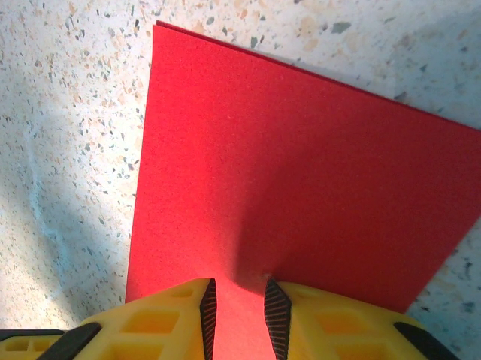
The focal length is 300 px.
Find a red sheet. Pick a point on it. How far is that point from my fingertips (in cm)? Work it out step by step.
Where the fingertips would meet: pixel (245, 292), depth ≈ 9.3 cm
Red sheet: pixel (291, 174), depth ≈ 7.7 cm
Forward = object depth - fingertip depth = 7.7 - 9.3 = -1.6 cm
Right of the fingertips ≈ 1.2 cm
Down from the fingertips ≈ -3.7 cm
Straight-line distance = √(forward² + right² + down²) = √((-1.6)² + 1.2² + (-3.7)²) = 4.2 cm
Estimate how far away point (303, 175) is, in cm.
7.5
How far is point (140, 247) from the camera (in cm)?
12.6
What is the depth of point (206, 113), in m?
0.087
